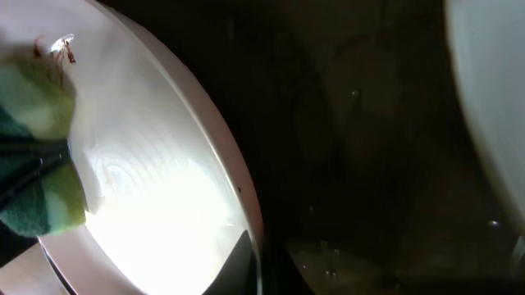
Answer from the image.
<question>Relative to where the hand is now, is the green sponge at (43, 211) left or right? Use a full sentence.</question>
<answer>In the photo, the green sponge at (43, 211) is found to the left of the gripper.</answer>
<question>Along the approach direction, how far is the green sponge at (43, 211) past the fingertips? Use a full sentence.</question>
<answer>Moving straight along its axis, the tool tip reaches the level of the green sponge at (43, 211) after 0.05 metres.</answer>
